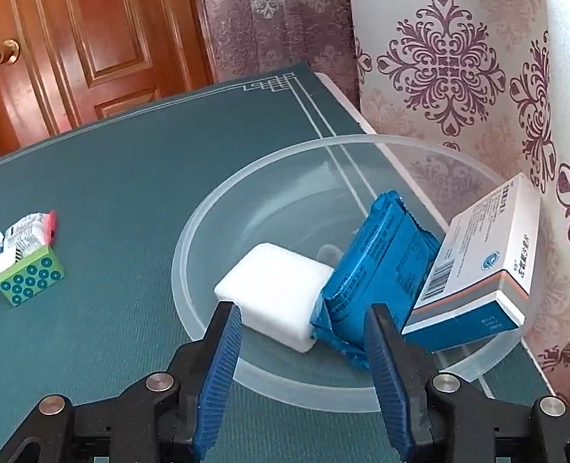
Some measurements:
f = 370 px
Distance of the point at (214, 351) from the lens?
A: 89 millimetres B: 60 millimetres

A

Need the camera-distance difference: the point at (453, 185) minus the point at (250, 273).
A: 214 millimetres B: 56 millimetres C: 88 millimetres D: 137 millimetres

B

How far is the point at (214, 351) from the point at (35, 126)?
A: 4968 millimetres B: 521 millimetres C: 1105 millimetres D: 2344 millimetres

C

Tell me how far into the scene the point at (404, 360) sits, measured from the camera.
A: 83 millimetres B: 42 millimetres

A

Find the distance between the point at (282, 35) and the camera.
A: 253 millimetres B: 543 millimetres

B

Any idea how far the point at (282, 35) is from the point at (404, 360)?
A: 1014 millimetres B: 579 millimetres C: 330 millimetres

B

